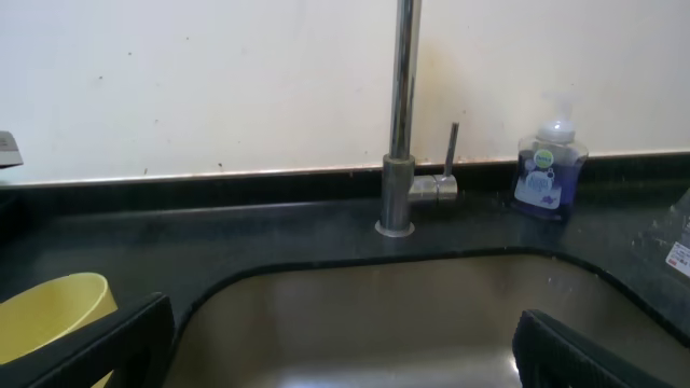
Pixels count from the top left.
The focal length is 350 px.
To put the faucet @ (404, 119) on the opposite side of the soap bottle @ (550, 171) in the camera's view, should it be moved left or right? -> right
Which side of the soap bottle @ (550, 171) would you tap to send it toward the middle of the picture, left or right? -> right
